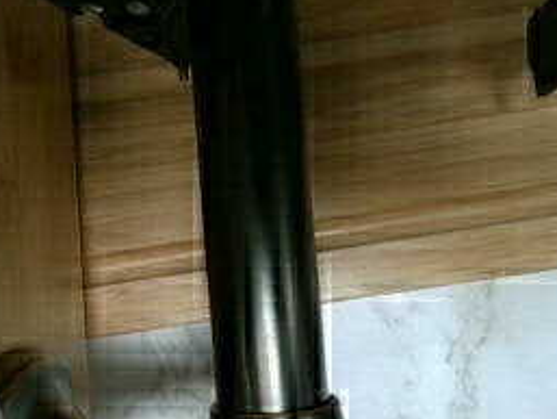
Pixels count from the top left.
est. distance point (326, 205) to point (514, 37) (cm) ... 7.1
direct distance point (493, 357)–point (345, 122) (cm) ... 8.7
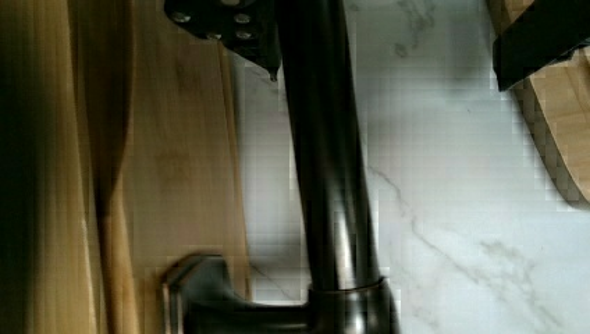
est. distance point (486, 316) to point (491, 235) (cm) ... 3.8
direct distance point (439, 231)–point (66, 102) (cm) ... 17.1
